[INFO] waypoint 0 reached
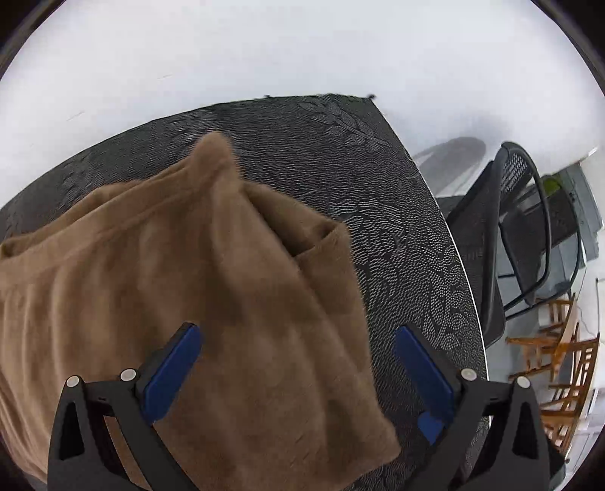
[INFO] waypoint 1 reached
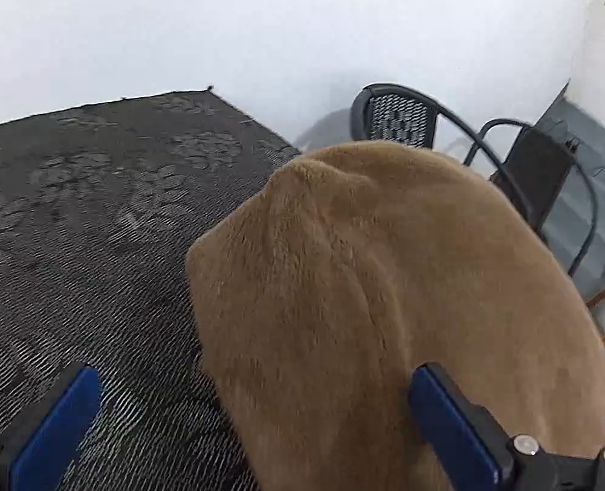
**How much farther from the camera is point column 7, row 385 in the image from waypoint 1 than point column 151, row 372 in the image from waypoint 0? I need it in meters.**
0.088

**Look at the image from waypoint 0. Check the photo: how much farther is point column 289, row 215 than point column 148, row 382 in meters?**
0.133

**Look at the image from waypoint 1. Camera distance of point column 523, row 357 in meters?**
0.133

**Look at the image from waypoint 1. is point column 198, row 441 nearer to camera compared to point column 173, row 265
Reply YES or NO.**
YES.

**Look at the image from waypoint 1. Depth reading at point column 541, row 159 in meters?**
1.295

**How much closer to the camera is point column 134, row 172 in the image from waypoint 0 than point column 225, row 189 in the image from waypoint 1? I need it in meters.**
0.169

